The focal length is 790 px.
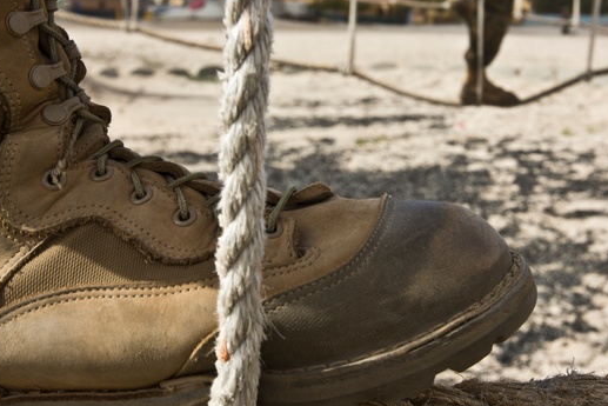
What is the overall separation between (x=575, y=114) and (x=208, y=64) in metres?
5.51

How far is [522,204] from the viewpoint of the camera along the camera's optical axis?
15.2 ft

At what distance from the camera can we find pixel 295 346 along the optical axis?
0.78 metres

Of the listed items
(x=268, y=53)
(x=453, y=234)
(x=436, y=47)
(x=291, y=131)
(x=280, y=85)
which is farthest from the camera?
(x=436, y=47)

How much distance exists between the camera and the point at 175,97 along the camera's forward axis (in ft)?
29.7

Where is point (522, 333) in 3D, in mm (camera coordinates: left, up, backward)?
(-820, -488, -2954)

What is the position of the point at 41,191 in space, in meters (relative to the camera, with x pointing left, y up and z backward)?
(0.25, 0.01, -0.80)

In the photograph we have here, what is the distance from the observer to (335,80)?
10182 mm

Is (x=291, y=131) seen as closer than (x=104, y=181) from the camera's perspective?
No

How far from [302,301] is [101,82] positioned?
8.79 meters

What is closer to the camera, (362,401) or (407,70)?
(362,401)

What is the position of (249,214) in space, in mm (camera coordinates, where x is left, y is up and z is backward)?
(45, -9, -688)

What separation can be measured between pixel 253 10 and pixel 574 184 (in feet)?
15.5

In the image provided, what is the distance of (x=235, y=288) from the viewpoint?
2.28 feet

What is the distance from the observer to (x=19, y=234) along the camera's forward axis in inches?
31.5

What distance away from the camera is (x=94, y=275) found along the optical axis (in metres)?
0.80

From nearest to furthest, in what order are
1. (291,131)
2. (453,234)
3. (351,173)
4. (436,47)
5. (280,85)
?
(453,234), (351,173), (291,131), (280,85), (436,47)

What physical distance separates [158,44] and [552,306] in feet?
34.4

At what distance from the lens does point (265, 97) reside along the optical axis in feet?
2.24

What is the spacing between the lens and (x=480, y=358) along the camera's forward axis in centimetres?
82

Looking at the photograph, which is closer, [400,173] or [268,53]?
[268,53]

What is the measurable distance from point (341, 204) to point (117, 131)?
638 centimetres

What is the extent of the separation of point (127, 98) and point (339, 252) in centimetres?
838
